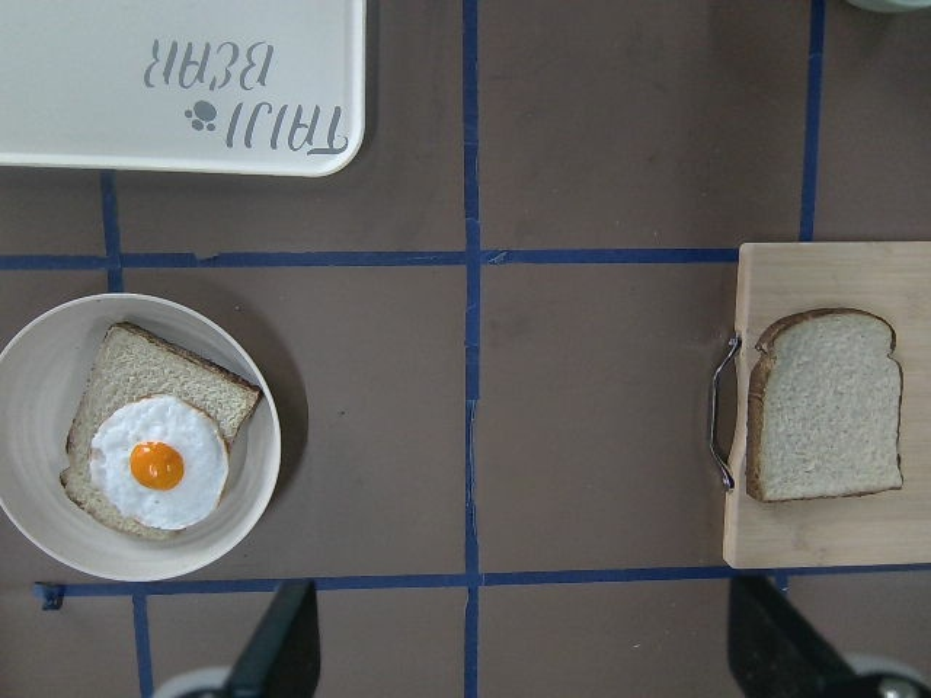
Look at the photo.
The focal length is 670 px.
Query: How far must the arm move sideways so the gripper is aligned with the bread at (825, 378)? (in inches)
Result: Right by 9.2 in.
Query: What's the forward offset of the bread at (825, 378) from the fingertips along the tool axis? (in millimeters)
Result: Approx. 307 mm.
